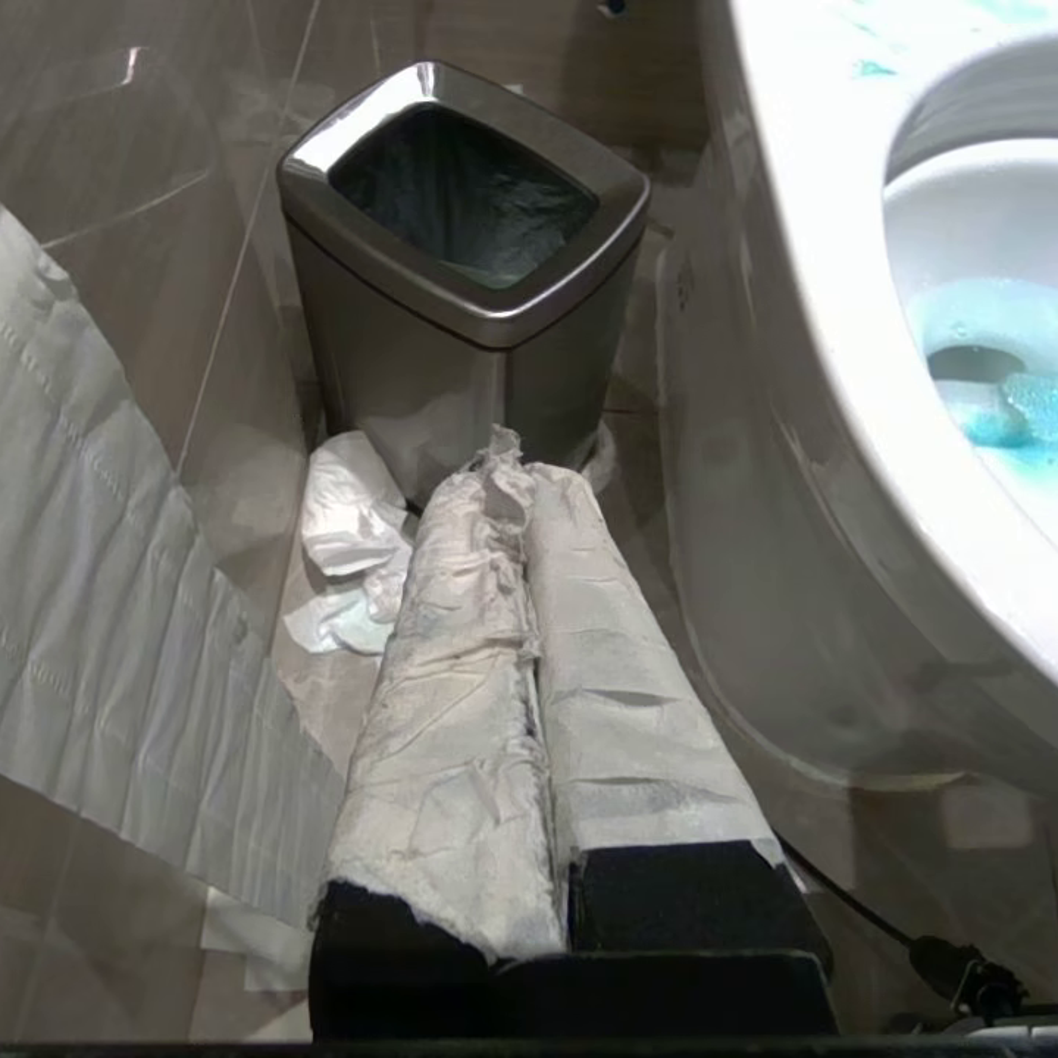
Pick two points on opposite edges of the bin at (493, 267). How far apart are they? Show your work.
True size: about 24.1 cm
Edges: (303, 308), (639, 237)
Size in the image = sqrt((639 - 303)^2 + (308 - 237)^2) = 343 px
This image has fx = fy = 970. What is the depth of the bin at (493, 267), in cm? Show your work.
Depth = focal length * true size / size in the image = 970 * 24.1 / 343 = 68.2 cm
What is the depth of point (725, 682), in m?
0.785
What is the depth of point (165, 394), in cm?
52.9
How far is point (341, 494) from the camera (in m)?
0.850
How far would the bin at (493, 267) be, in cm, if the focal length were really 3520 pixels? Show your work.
Depth = focal length * true size / size in the image = 3520 * 24.1 / 343 = 247.3 cm
